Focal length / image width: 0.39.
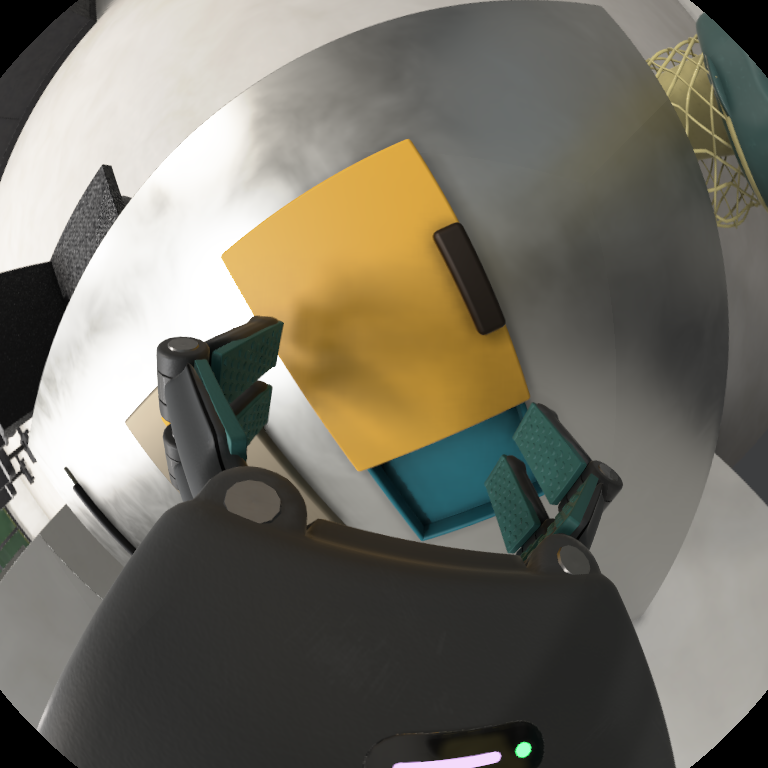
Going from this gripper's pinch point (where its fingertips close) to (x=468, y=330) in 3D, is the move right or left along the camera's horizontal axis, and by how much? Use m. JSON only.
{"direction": "right", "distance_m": 0.033}

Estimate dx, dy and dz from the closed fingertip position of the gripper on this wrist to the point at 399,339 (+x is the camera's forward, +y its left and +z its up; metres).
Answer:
(0.005, -0.001, 0.033)

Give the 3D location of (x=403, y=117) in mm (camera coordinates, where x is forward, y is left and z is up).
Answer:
(109, -10, 138)

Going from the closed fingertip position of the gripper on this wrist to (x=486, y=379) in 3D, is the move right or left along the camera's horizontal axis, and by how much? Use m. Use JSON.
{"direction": "right", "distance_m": 0.044}

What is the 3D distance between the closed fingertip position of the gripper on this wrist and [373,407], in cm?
2.2

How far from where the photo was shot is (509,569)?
0.131ft

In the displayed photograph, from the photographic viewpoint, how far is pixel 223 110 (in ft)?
0.34

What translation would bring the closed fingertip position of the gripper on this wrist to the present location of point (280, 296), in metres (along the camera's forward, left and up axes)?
(-0.001, 0.054, 0.054)

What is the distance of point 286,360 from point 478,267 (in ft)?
0.32

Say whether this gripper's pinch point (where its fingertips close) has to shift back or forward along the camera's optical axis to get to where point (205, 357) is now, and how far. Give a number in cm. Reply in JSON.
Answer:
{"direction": "back", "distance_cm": 5.9}

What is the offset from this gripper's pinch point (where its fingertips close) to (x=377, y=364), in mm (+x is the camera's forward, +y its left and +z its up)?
(10, 9, 22)

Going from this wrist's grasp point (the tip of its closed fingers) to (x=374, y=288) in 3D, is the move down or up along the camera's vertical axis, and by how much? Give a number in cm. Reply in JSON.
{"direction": "up", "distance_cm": 5.5}

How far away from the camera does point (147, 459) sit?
0.21 m

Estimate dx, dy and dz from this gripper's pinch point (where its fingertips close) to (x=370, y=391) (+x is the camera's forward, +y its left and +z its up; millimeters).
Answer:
(16, 12, 9)

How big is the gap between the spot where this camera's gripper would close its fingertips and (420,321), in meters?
0.04

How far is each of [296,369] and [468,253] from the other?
9.6 cm

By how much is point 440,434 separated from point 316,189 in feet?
0.44

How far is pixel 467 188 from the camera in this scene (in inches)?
4.86

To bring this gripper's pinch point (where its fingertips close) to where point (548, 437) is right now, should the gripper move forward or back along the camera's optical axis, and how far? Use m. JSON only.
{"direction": "back", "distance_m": 0.025}

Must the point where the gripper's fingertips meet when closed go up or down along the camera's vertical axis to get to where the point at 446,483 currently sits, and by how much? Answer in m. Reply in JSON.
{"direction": "down", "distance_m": 0.055}
